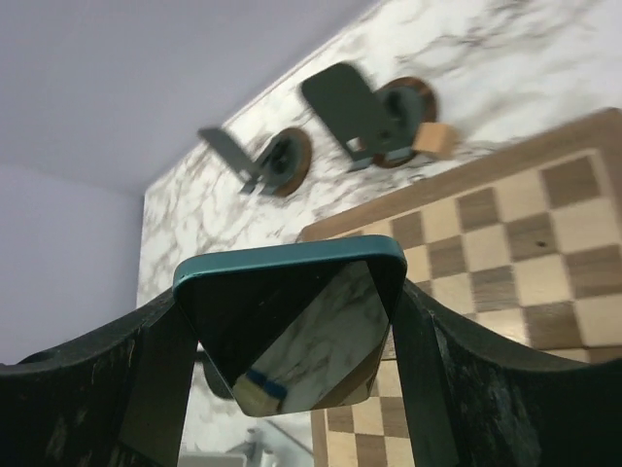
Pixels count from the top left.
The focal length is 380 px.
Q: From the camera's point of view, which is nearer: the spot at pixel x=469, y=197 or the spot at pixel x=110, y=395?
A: the spot at pixel x=110, y=395
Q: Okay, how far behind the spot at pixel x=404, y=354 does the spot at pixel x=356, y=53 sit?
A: 32.5 cm farther.
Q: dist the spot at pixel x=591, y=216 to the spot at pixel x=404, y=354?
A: approx 18.8 cm
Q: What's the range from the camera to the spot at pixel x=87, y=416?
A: The camera is 7.1 cm from the spot at pixel x=87, y=416.
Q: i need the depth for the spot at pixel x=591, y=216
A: The spot at pixel x=591, y=216 sits about 23.4 cm away.
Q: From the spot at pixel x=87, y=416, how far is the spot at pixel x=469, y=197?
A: 28.2 cm
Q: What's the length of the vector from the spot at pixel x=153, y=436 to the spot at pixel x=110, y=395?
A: Around 2.7 cm, point to point.
